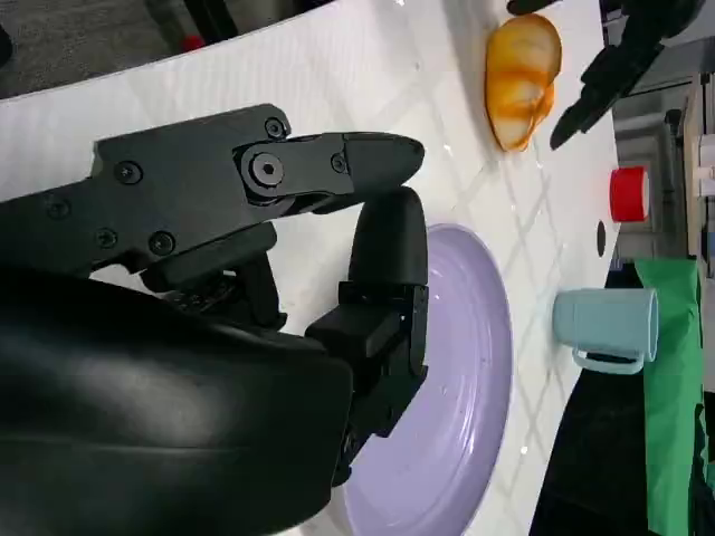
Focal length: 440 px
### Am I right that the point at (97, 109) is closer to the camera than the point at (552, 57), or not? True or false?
true

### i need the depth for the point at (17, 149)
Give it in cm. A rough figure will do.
14 centimetres

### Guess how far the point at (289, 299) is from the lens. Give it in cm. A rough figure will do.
24 centimetres

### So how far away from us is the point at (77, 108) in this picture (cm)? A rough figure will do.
16 centimetres

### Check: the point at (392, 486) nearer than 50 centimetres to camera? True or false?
true

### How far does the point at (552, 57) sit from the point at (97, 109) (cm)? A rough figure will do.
37 centimetres

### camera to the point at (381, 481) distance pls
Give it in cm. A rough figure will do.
28 centimetres

